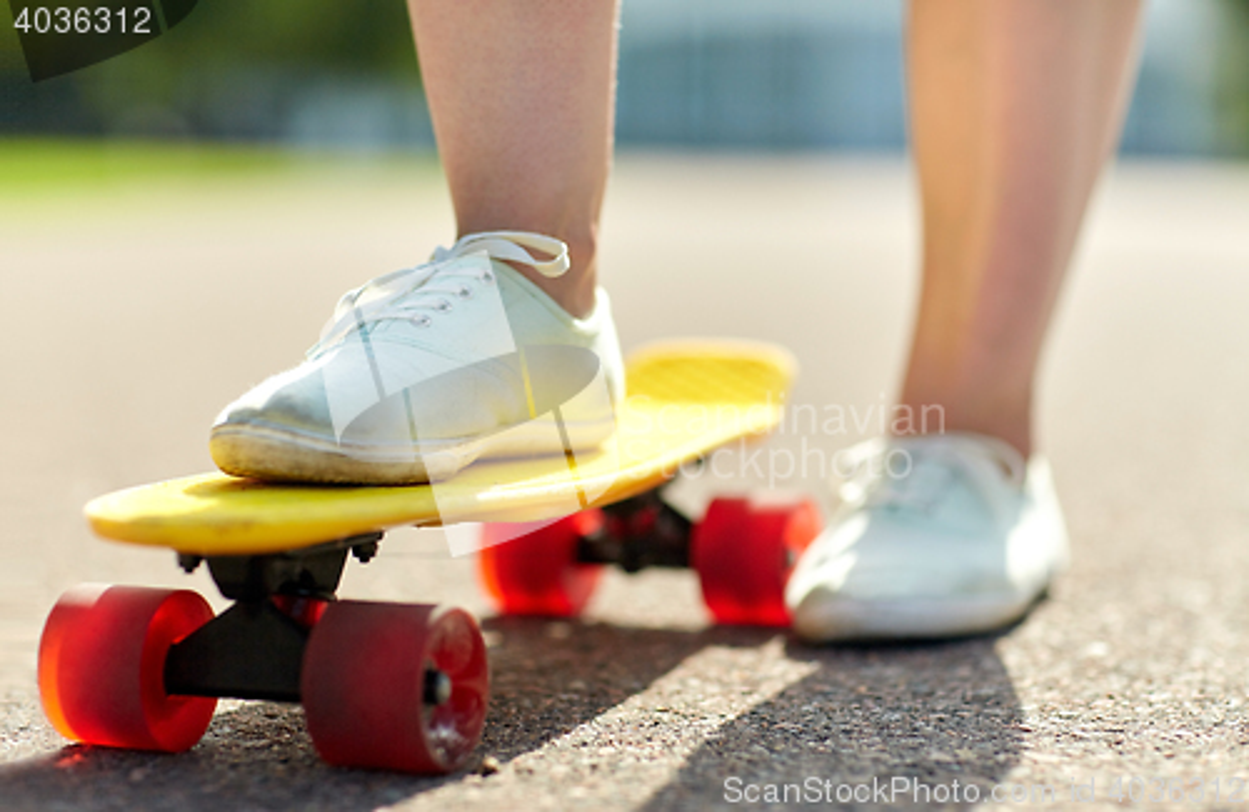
Compute the depth of the sneaker sole at (378, 460) in camera coordinates.
About 98.7 cm
Give me the width of the white sneaker at (435, 378), please.
About 10.0 cm
Determine the distance from the short skateboard at (415, 648) to the yellow skateboard deck at (485, 490).
About 9.1 cm
Which of these two is further from the camera: the white sneaker at (435, 378), the skateboard truck at (638, 535)?
The skateboard truck
